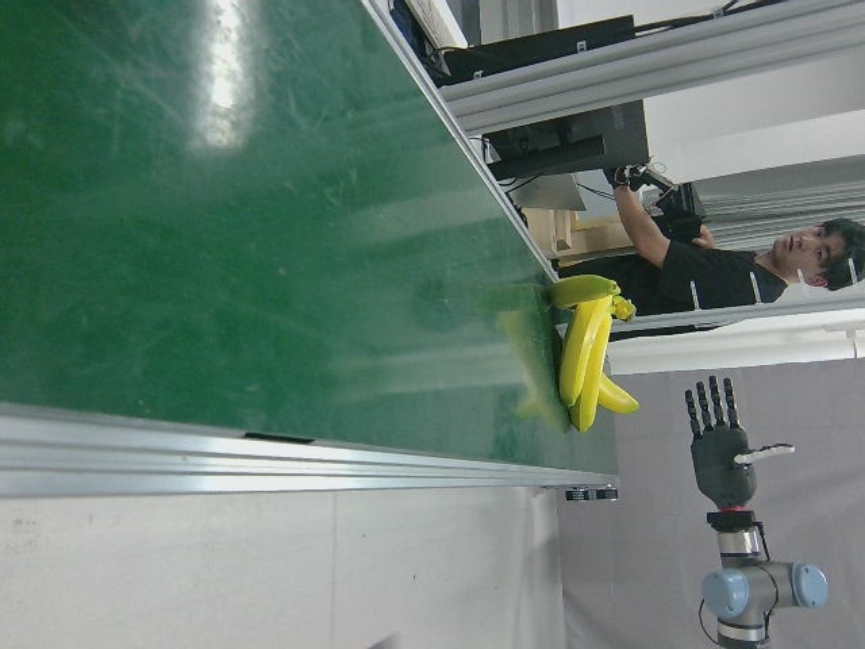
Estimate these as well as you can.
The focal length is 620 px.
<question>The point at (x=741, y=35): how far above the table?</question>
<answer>23.2 centimetres.</answer>
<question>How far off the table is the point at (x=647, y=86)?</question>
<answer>14.6 centimetres.</answer>
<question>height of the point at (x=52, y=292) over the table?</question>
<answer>0.0 centimetres.</answer>
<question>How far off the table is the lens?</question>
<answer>14.1 centimetres.</answer>
